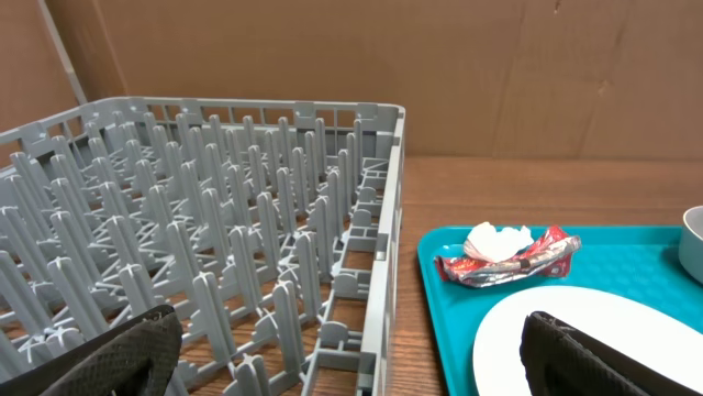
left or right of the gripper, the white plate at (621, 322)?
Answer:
Right, as far as I can tell.
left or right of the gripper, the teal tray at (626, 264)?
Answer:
Right, as far as I can tell.
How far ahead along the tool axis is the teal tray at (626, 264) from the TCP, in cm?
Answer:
The teal tray at (626, 264) is 22.8 cm ahead.
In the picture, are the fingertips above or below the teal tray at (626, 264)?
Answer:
The fingertips appear below the teal tray at (626, 264) in the picture.
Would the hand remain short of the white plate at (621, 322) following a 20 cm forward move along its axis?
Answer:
No
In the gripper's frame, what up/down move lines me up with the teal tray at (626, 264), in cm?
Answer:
In gripper coordinates, the vertical correction needed to align with the teal tray at (626, 264) is 14.9 cm down.
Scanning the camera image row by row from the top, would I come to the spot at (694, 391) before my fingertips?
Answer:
No.
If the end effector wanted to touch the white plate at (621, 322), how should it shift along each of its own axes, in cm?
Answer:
You'd move 21.4 cm to the right, 13.9 cm down and 13.9 cm forward.
